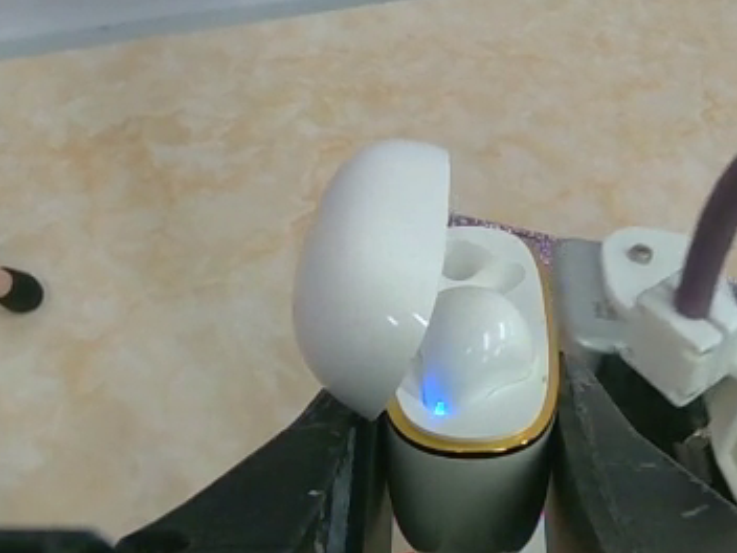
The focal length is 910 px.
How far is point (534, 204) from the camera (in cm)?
59.9
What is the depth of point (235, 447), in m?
0.440
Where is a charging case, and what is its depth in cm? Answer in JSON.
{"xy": [423, 332], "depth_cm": 10.3}
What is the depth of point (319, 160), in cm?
56.8
